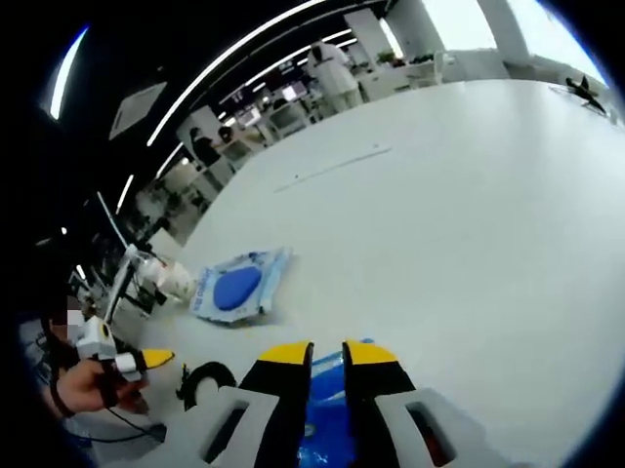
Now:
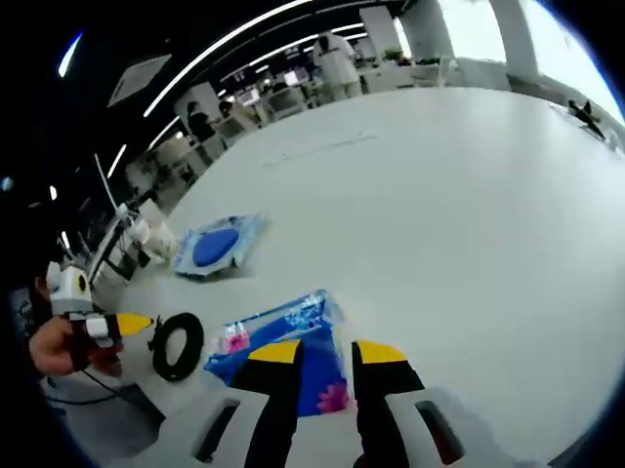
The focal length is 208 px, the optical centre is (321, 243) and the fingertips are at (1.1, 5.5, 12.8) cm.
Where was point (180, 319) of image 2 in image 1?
[207, 368]
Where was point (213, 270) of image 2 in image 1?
[239, 317]
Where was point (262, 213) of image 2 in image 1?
[285, 249]
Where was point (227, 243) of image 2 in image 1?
[250, 285]
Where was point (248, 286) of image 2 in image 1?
[280, 335]
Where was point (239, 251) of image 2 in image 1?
[265, 296]
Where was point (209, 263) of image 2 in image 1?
[233, 308]
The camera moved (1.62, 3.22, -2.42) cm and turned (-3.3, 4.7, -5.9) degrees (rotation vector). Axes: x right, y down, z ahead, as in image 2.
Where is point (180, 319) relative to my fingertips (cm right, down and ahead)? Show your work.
Match in image 1: (207, 368)
Lens distortion: too large to triangulate
Estimated depth ~ 23.4 cm
Right of the camera ~ -20.5 cm
Down from the camera ~ 11.0 cm
Offset = (right, down, depth) - fingertips = (-20.5, 11.0, 23.4) - (1.1, 5.5, 12.8) = (-21.6, 5.5, 10.6) cm
If I closed now, would that point be between the fingertips? no
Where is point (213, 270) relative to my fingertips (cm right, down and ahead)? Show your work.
Match in image 1: (239, 317)
Lens distortion: too large to triangulate
Estimated depth ~ 26.3 cm
Right of the camera ~ -15.3 cm
Down from the camera ~ 3.8 cm
Offset = (right, down, depth) - fingertips = (-15.3, 3.8, 26.3) - (1.1, 5.5, 12.8) = (-16.4, -1.7, 13.5) cm
If I closed now, would that point be between the fingertips? no
